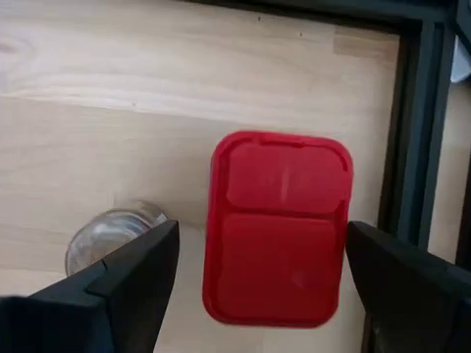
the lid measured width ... 5 cm
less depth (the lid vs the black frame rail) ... The lid
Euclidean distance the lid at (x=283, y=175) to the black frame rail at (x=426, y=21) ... 14 cm
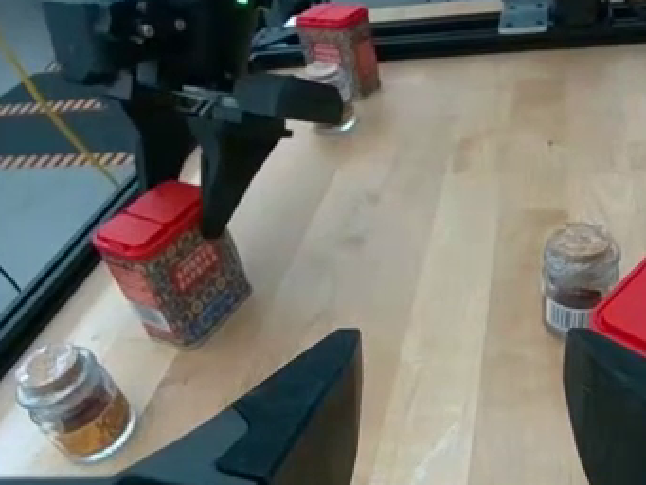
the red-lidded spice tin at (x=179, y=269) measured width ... 7 cm
